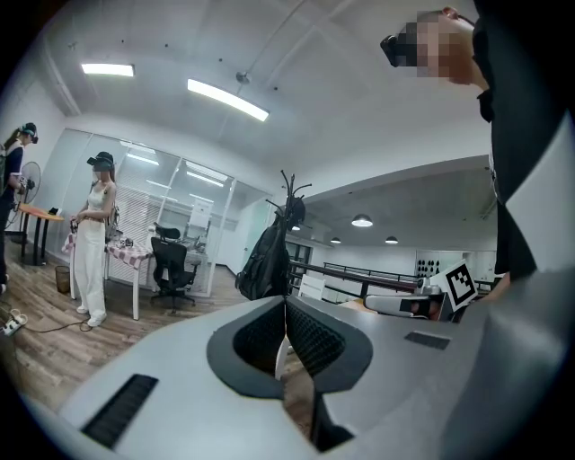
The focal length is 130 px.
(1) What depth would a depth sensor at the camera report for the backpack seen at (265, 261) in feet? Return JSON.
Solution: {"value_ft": 2.6}
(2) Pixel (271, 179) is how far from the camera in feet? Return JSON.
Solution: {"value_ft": 9.6}
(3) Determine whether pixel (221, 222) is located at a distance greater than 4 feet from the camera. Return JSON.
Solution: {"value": true}
